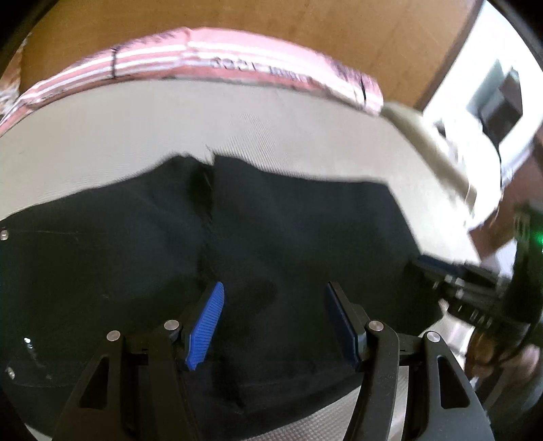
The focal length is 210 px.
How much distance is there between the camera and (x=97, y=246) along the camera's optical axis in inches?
4.65

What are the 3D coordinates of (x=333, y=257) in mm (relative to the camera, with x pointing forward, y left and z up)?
(188, -57, -27)

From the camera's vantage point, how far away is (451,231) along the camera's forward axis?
0.333 metres

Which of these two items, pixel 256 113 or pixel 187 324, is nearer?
pixel 187 324

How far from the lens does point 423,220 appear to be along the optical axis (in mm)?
297

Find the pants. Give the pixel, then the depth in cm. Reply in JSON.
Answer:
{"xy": [271, 244], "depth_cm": 17.5}

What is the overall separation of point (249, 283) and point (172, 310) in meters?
0.060

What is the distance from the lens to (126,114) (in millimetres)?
207

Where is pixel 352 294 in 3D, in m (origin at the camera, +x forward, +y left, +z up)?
(0.172, -0.072, -0.058)

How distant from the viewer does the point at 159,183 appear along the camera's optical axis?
0.156 metres

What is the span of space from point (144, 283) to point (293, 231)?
0.132 meters

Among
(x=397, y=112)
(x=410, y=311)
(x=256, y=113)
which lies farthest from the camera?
(x=397, y=112)

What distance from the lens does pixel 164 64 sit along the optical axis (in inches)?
9.71

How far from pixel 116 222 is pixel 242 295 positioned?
0.115 meters

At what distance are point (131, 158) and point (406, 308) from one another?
1.077 feet

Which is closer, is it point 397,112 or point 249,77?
point 249,77

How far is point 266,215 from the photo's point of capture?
0.608 ft

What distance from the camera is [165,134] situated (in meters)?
0.208
